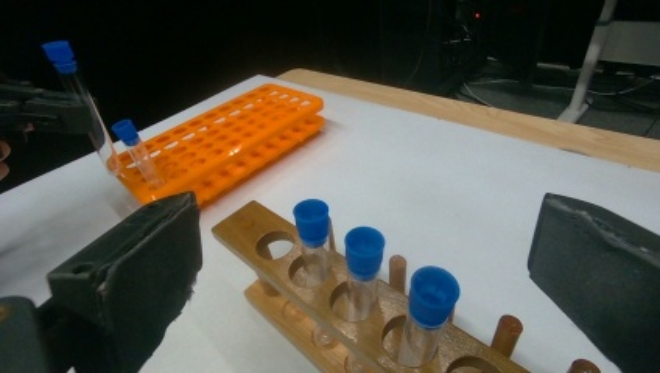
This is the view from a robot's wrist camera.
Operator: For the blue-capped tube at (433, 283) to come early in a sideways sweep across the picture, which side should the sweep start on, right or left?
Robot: Right
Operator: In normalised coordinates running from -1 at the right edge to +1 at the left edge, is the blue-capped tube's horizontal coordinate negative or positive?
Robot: Negative
